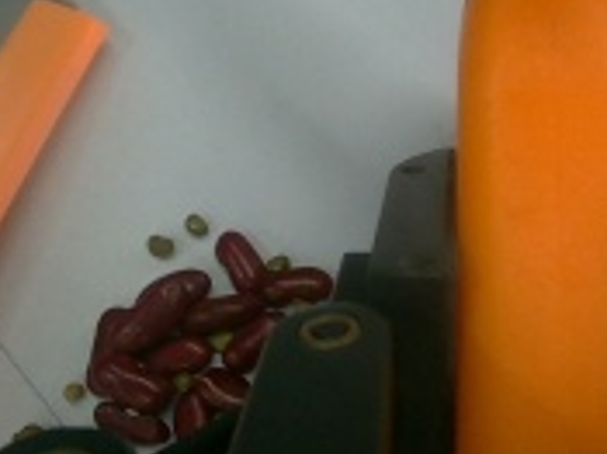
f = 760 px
The point at column 331, row 5 appears at a camera distance of 189 mm.
The point at column 130, row 237 appears at a camera distance of 175 mm.
The point at column 570, row 57 appears at a camera distance of 89 mm.
The point at column 400, row 192 appears at a camera distance of 95 mm.
The point at column 501, row 292 appears at a camera distance of 79 mm.
The point at column 331, row 32 appears at a camera distance of 186 mm.
The point at column 46, row 327 sits 171 mm from the camera.
Measured in 3D, the distance from the point at column 130, row 237 to the point at column 331, row 32 is 67 mm.
